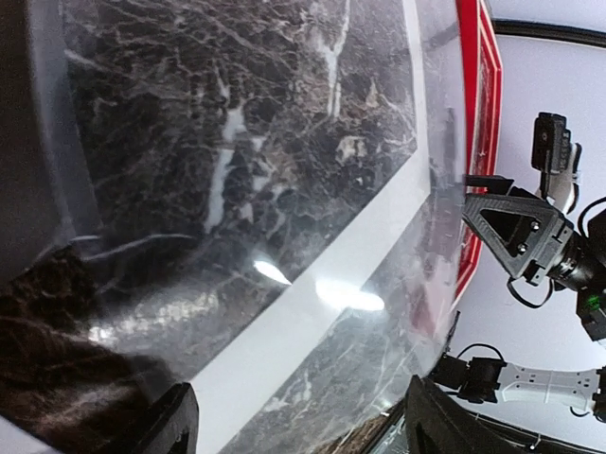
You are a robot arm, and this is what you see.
Q1. Which of the two, the point at <481, 341> or the point at <138, 395>, is further from the camera?
A1. From the camera's viewpoint, the farther of the point at <481, 341> and the point at <138, 395> is the point at <481, 341>.

Q2. Which of the two, the point at <33, 380> or the point at <425, 47>, is further from the camera?
A2. From the camera's viewpoint, the farther of the point at <33, 380> and the point at <425, 47> is the point at <425, 47>.

Q3. Which of the two, the point at <443, 36> or the point at <107, 343>, is further from the camera?
A3. From the camera's viewpoint, the farther of the point at <443, 36> and the point at <107, 343> is the point at <443, 36>.

Q4. How far is it from the point at <33, 380> over to the point at <425, 47>? Use centimetres.
A4. The real-world distance between the point at <33, 380> and the point at <425, 47> is approximately 27.9 cm.

Q5. From this vantage point, how far off is the point at <119, 148>? Use centimetres.
A5. The distance between the camera and the point at <119, 148> comes out to 6.9 cm.

